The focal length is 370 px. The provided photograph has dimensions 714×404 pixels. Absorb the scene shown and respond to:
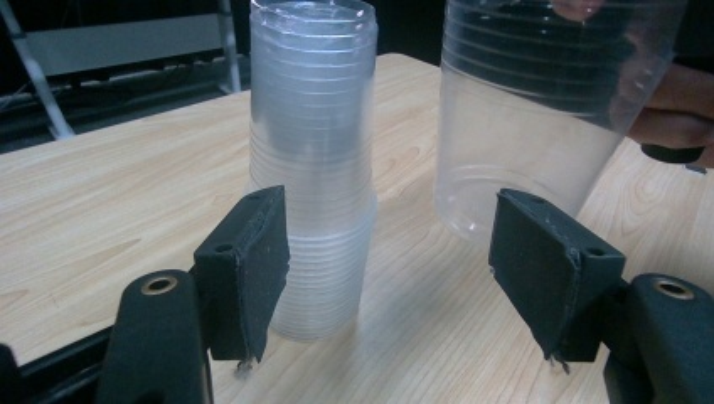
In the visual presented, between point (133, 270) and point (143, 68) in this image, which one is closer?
point (133, 270)

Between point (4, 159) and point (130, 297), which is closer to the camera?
point (130, 297)

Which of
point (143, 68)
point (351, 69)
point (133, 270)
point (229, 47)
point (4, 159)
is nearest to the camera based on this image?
point (351, 69)

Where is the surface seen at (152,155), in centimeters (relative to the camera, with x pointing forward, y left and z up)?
(37.3, 21.0, 4.8)

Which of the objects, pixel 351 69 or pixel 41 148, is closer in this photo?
pixel 351 69

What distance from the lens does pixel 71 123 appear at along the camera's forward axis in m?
1.490

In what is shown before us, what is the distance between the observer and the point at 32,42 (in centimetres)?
121.4

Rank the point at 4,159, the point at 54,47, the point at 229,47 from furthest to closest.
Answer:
the point at 229,47
the point at 54,47
the point at 4,159

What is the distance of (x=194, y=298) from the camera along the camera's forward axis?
0.064 metres

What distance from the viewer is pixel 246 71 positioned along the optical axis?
6.839ft

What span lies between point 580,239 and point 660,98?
0.125 meters

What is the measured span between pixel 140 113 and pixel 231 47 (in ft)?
1.621

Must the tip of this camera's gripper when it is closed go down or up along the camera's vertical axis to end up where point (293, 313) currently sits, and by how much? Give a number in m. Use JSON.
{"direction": "down", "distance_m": 0.057}

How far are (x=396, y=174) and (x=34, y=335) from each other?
308 millimetres

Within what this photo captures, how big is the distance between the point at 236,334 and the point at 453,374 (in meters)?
0.185

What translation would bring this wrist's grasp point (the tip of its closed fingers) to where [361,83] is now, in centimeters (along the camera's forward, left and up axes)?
(3.4, 0.8, 5.6)

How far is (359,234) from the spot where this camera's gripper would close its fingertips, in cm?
7.8

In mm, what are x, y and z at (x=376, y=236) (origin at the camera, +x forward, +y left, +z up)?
(309, -16, -29)

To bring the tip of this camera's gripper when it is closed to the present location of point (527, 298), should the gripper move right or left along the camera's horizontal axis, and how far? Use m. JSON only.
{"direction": "right", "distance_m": 0.031}

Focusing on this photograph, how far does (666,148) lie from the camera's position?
0.168 meters

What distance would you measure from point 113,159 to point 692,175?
65.5 cm

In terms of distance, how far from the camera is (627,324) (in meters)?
0.066

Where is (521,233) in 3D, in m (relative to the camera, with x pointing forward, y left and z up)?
(0.089, -0.040, -0.008)

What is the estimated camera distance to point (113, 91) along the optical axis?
1740 mm

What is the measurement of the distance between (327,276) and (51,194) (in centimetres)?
28.1

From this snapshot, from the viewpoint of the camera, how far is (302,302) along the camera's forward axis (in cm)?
20.3

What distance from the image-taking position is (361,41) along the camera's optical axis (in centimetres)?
13.8
